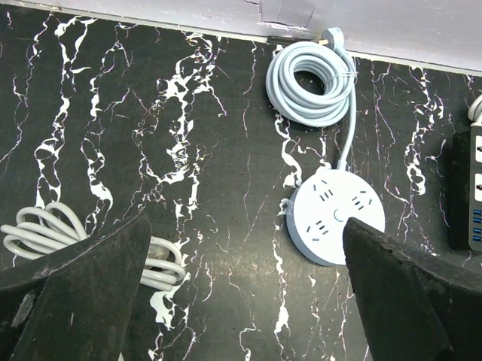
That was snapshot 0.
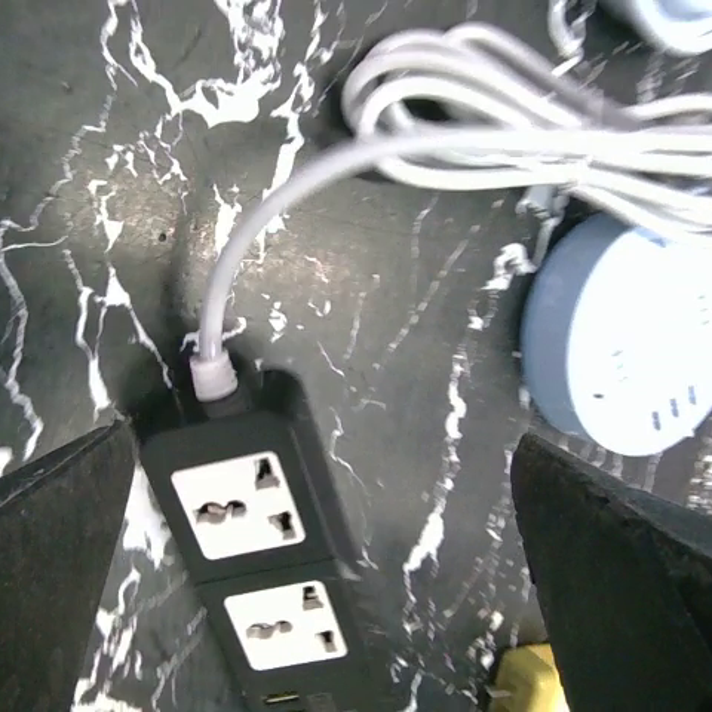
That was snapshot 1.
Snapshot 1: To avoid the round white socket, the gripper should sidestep left.
